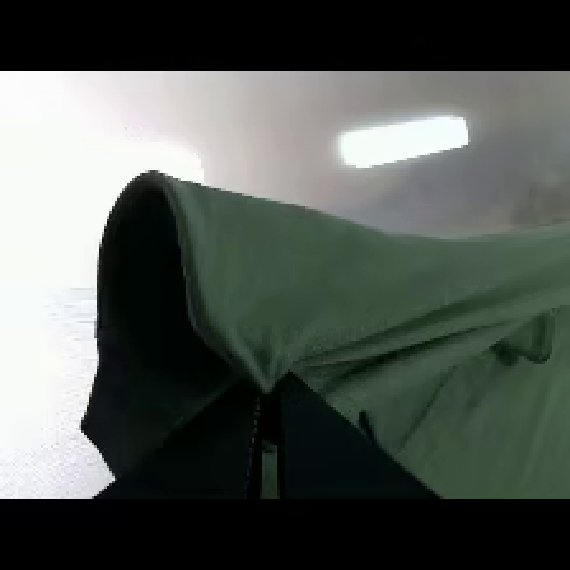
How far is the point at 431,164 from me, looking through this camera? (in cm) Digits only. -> 31.0
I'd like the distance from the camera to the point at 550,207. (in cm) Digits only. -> 38.5
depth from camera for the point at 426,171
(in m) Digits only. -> 0.307
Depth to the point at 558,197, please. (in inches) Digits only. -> 15.4
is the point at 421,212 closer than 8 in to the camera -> no
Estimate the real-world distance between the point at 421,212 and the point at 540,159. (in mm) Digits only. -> 127
